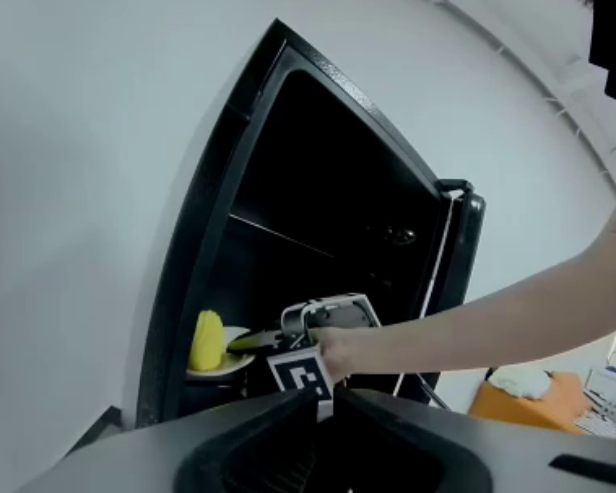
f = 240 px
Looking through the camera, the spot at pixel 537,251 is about 1.335 metres away.
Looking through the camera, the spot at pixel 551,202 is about 1.419 metres away.
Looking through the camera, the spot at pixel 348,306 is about 0.282 metres away.
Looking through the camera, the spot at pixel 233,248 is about 0.502 metres away.
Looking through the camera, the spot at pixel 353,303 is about 0.283 metres away.
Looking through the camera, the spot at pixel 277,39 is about 0.189 metres away.
